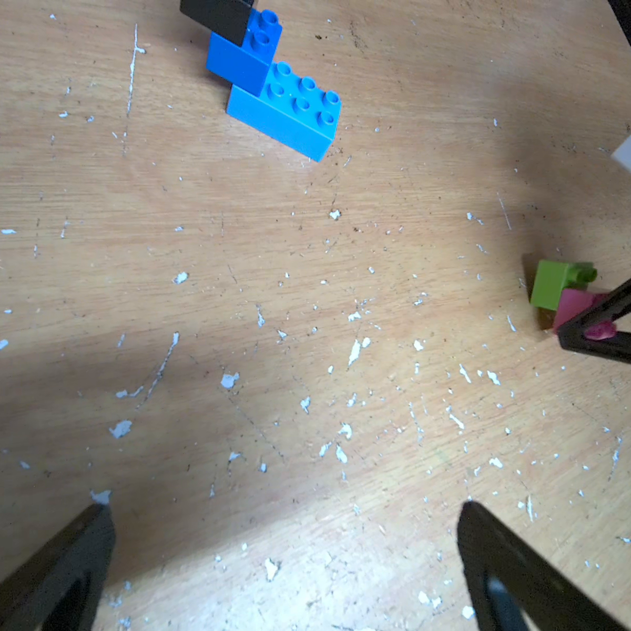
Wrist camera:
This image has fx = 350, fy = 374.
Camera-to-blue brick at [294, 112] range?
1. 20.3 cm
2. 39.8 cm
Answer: 1.
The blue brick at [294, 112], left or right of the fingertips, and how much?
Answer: right: 1.1 cm
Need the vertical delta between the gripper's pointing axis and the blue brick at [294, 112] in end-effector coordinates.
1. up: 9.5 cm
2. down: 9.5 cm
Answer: 1.
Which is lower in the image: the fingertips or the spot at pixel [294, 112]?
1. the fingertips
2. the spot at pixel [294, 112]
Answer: 1.
